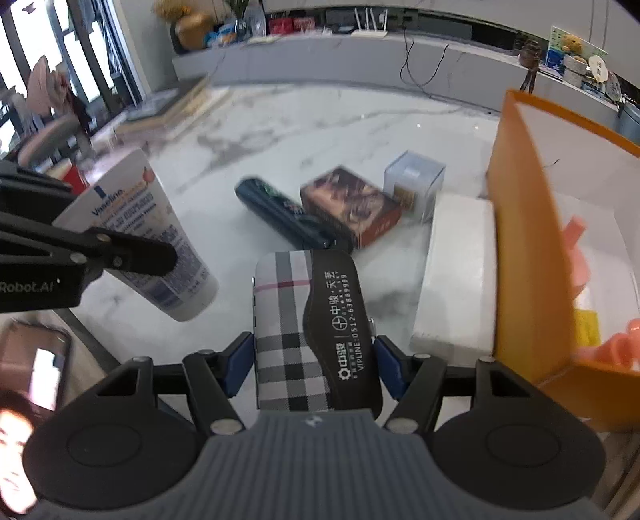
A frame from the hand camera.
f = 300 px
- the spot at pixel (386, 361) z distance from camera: 114 mm
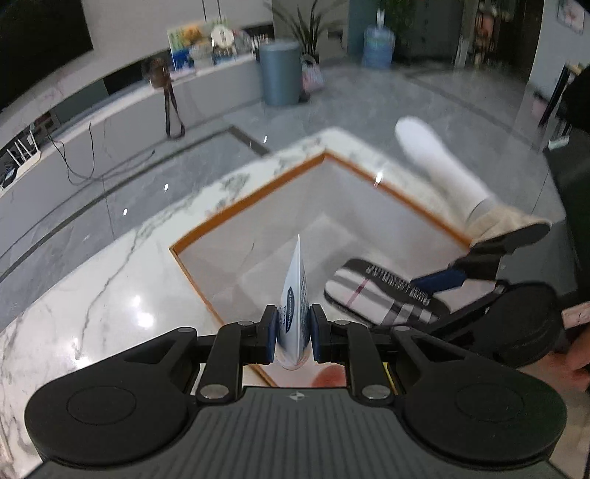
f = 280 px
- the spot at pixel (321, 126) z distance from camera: 1334 mm
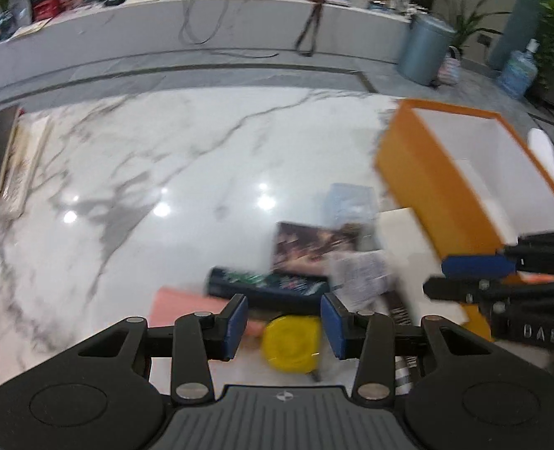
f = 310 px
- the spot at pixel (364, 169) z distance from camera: 414 mm
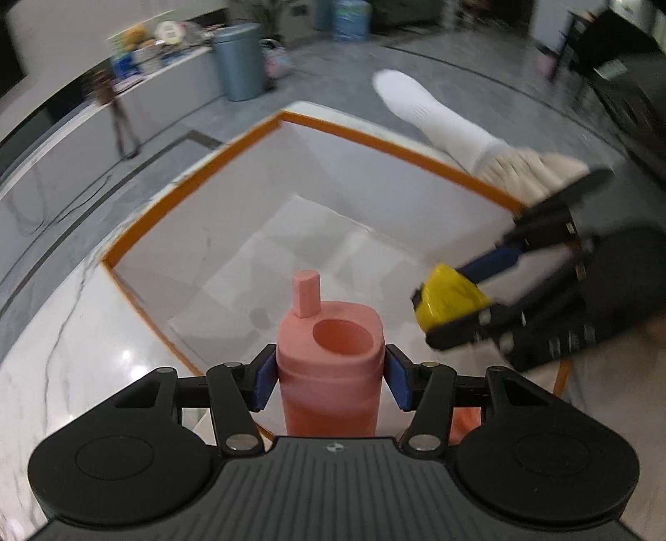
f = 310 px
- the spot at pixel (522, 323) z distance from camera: 115 mm
